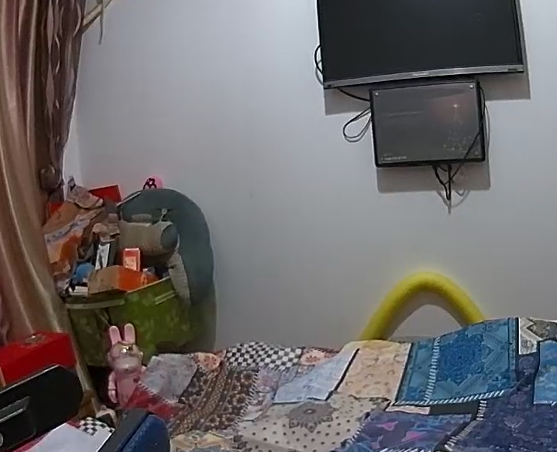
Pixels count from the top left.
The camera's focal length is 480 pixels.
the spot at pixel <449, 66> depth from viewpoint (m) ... 1.56
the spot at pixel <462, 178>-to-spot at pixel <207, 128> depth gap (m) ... 0.41
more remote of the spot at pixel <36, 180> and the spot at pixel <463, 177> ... spot at pixel <36, 180>
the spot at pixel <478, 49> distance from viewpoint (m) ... 1.52
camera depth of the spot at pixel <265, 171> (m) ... 1.98
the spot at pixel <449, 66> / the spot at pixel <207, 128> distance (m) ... 1.04
